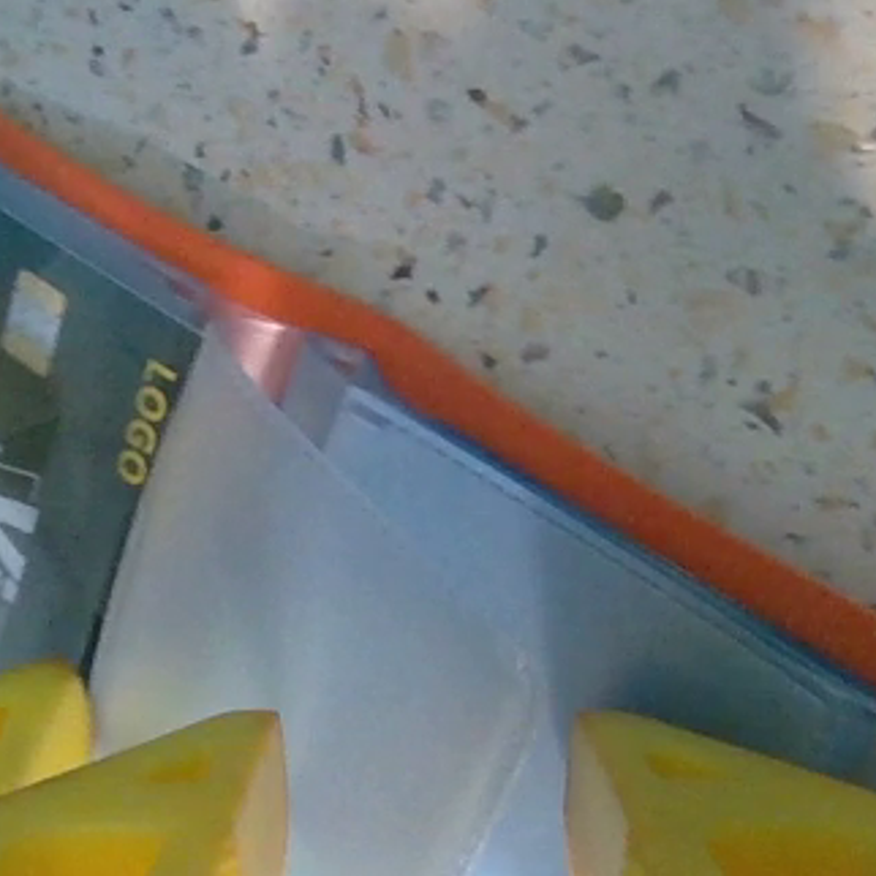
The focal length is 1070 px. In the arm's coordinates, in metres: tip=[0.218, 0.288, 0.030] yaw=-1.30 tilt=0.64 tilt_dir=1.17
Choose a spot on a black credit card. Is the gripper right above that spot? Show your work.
Black credit card: pixel (34, 352)
Where the gripper would land: (473, 727)
Error right in the image ≈ -0.056 m
Error up in the image ≈ 0.034 m
Image right, in the arm's axes = (cos(yaw), sin(yaw)) = (cos(-1.30), sin(-1.30)) = (0.267, -0.964)
Image up, in the arm's axes = (-sin(yaw), cos(yaw)) = (0.964, 0.267)
Move = error right * image right + error up * image up = -0.056 * (0.267, -0.964) + 0.034 * (0.964, 0.267) = (0.018, 0.063) m
Goal = tip + move = (0.218, 0.288) + (0.018, 0.063) = (0.236, 0.351) m
Distance to move = sqrt(0.018^2 + 0.063^2) = 0.066 m
Lined up (within 0.02 m)? 0.066 >= 0.02, so no
